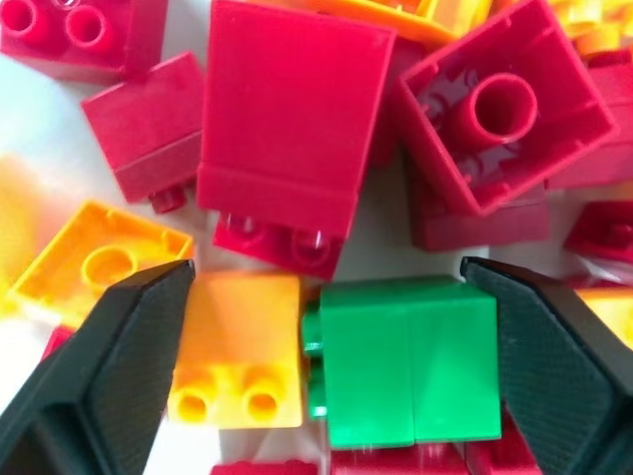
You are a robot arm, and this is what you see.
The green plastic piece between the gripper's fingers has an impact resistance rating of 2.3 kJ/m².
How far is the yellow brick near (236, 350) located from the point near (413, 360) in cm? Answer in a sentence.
It's about 4.1 cm.

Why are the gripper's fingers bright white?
The gripper's fingers are not bright white; they are dark grey or black.

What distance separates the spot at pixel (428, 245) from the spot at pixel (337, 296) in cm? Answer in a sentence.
That's roughly 2.7 cm.

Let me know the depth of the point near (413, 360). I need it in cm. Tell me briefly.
Somewhere near 8.7 cm.

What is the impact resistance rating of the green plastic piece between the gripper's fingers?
The impact resistance rating of the green plastic piece is 2.3 kJ/m².

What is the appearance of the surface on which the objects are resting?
The objects are resting on a pale, whitish surface.

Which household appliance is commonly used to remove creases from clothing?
A clothes iron.

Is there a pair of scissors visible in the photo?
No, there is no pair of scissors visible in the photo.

